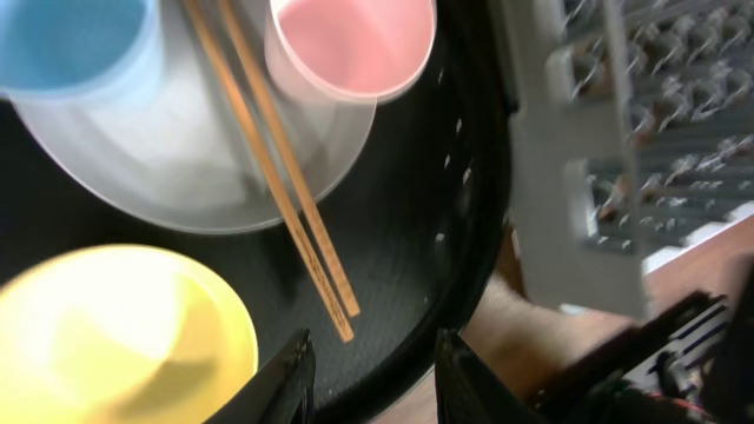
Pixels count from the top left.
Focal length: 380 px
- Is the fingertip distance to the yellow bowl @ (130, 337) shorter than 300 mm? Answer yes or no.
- Yes
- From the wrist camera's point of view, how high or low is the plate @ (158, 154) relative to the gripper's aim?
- Up by 7 mm
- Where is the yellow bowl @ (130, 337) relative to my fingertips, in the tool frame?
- Left by 141 mm, down by 87 mm, forward by 92 mm
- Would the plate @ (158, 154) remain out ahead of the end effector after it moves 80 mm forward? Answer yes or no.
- Yes
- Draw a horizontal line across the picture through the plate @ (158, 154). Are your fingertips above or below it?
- Below
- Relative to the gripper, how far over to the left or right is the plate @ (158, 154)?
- Left by 124 mm
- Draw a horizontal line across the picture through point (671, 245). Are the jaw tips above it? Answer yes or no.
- No
